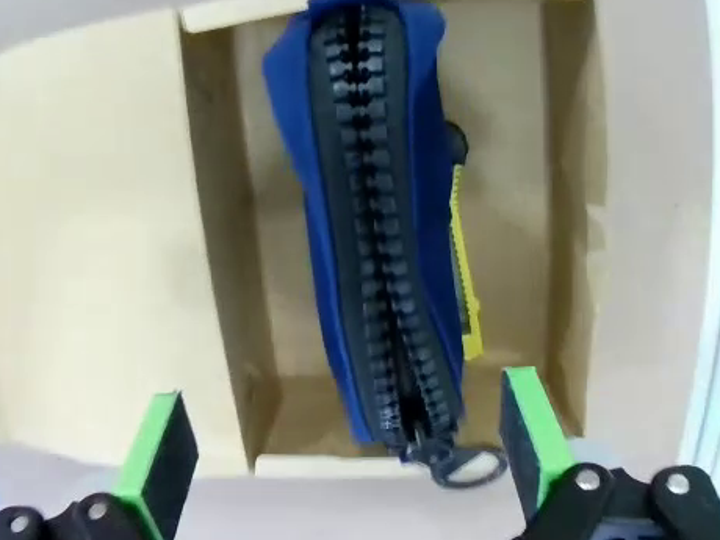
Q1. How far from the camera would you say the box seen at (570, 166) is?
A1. About 27.9 cm from the camera.

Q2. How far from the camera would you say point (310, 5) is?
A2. About 19.0 cm from the camera.

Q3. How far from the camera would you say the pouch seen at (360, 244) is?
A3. About 19.9 cm from the camera.

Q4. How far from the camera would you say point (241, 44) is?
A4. About 30.3 cm from the camera.

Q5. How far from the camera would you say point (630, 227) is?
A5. About 32.8 cm from the camera.

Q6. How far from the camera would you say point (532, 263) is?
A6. About 33.7 cm from the camera.

